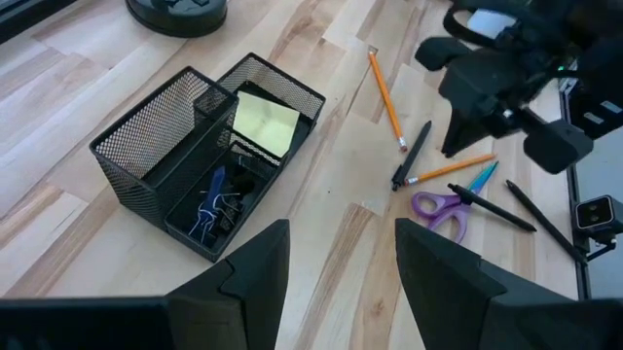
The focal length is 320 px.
* **the purple scissors at pixel (483,177) lateral offset from the fingertips:** right 20 cm
* **the purple scissors at pixel (483,177) forward offset from fingertips along the approach axis:** 27 cm
